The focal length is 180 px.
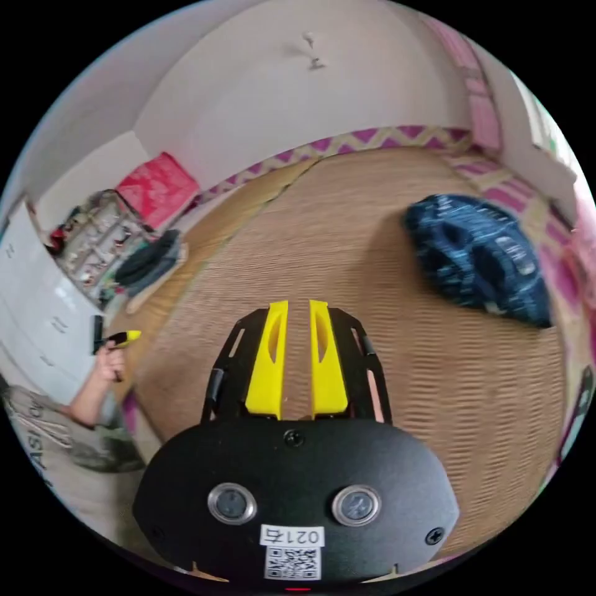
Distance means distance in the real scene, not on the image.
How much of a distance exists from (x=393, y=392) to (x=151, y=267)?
1.070 m

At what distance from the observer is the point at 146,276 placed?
2.296 feet

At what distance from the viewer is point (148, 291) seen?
0.739m

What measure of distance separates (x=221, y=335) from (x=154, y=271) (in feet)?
2.228

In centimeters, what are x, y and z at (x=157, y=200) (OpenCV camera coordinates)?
(-207.6, -150.6, 177.9)

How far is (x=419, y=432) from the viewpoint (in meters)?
0.175

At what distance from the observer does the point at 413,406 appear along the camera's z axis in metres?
0.201

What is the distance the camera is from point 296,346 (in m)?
0.328

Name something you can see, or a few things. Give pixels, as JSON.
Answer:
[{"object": "white cabinet", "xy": [37, 298]}]

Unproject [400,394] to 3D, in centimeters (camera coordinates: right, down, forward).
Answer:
(15.0, 13.5, 22.1)

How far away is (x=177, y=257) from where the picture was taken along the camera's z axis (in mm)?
753

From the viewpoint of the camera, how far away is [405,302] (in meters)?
0.304

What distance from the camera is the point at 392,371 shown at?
0.245 metres
